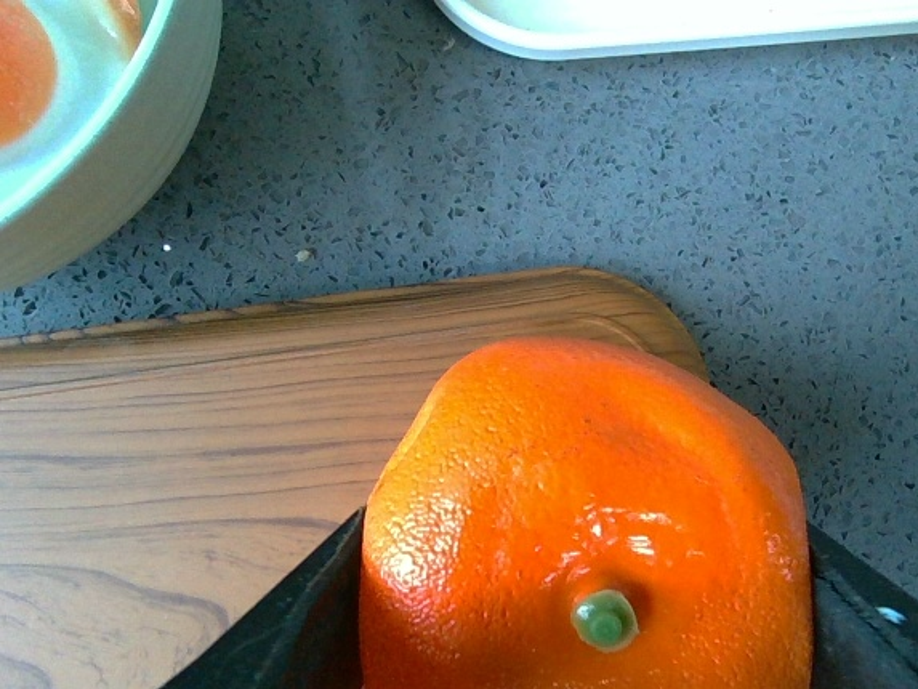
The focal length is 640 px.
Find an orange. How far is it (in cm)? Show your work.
Position in the image: (585, 592)
Edge pixels: (362, 553), (806, 553)
Size in pixels = 806 - 362 = 444 px
True size ~ 5.6 cm
Depth = focal length * true size / size in pixels = 640 * 5.6 / 444 = 8.1 cm
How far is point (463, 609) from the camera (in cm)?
7.6
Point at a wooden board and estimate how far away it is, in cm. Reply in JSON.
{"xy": [183, 455], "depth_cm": 13.4}
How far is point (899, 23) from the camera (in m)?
0.170
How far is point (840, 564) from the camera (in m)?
0.082
